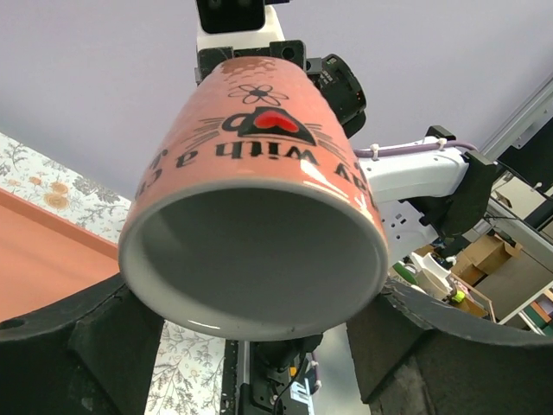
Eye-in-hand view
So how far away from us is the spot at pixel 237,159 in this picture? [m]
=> 0.076 metres
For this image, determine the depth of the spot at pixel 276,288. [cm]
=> 11.1 centimetres
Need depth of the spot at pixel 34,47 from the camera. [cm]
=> 66.1 centimetres
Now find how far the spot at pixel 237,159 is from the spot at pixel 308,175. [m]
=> 0.015 metres
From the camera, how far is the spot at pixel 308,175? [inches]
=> 2.9 inches
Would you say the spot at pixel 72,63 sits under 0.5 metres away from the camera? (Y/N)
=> N
